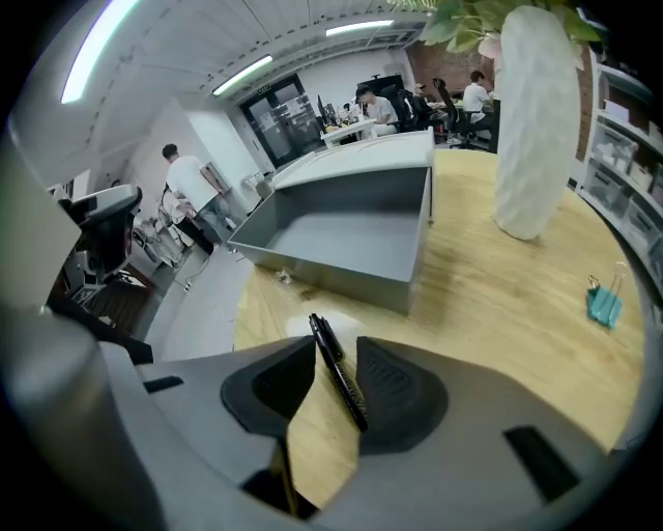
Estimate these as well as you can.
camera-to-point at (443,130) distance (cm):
251
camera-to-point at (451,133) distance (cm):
193
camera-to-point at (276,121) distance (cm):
344
